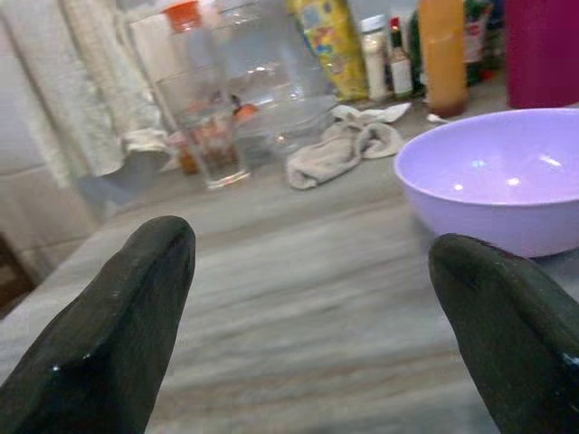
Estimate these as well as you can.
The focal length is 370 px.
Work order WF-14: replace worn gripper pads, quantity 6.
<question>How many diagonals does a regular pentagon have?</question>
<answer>A regular pentagon has five diagonals.</answer>
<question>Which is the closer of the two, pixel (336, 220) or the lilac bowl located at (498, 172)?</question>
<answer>lilac bowl located at (498, 172)</answer>
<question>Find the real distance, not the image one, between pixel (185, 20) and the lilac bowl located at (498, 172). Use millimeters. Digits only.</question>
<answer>598</answer>
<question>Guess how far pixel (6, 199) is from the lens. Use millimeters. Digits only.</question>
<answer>932</answer>
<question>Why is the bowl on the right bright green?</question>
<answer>It isn't green; the bowl on the right is light purple.</answer>
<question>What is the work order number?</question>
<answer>The work order number is WF-14.</answer>
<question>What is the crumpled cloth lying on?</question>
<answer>The streaked grey countertop</answer>
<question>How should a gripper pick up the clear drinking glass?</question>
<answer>Gently, by its sides</answer>
